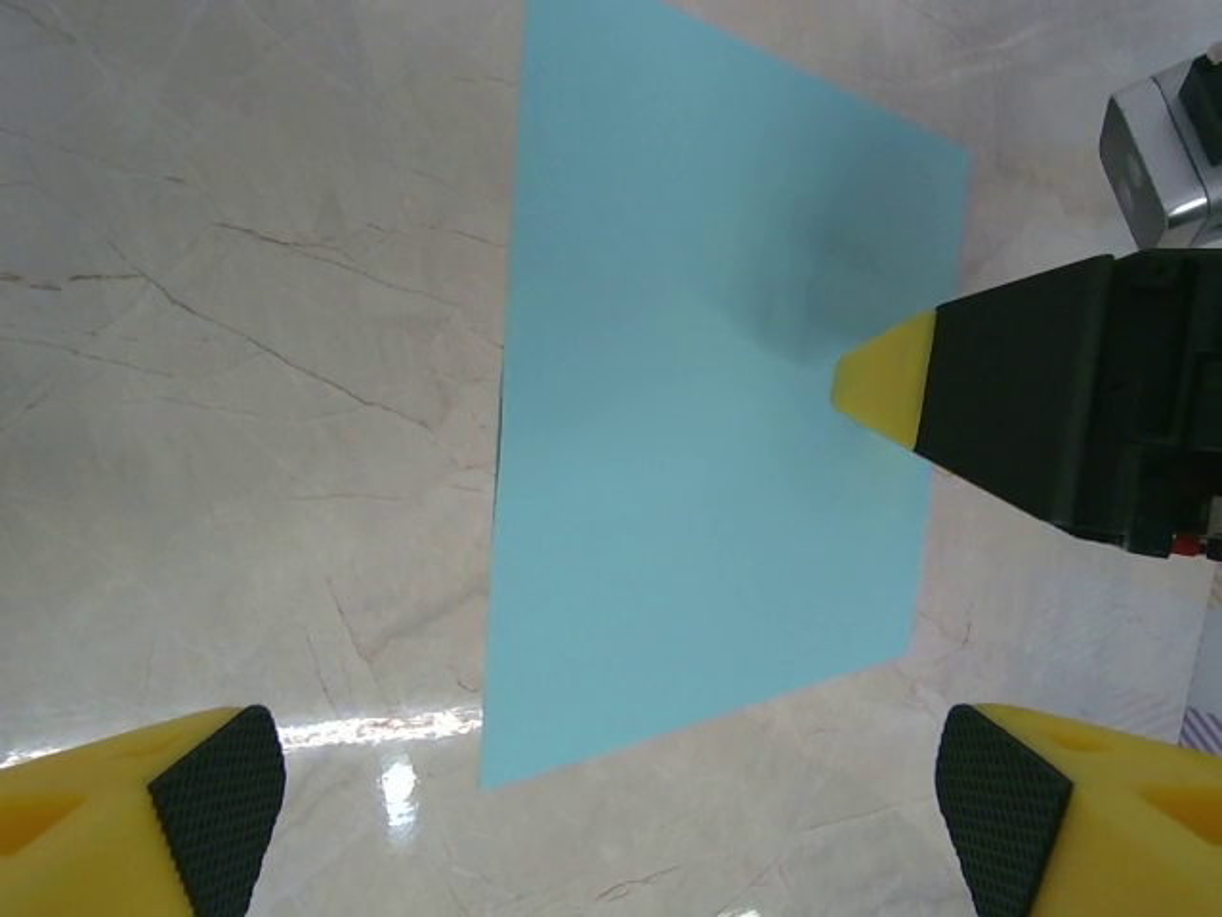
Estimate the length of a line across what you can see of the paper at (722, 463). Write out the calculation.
True span ~ 19.6 cm
Edges: (707, 717), (749, 48)
Span in pixels = sqrt((749 - 707)**2 + (717 - 48)**2) = 670 px
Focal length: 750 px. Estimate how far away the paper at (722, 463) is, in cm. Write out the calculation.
Distance = focal length * true span / span in pixels = 750 * 19.6 / 670 = 21.9 cm
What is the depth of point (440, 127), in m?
0.155
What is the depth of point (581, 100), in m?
0.175
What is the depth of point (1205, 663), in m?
0.606
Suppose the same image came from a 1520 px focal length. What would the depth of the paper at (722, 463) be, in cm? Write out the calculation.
Distance = focal length * true span / span in pixels = 1520 * 19.6 / 670 = 44.5 cm
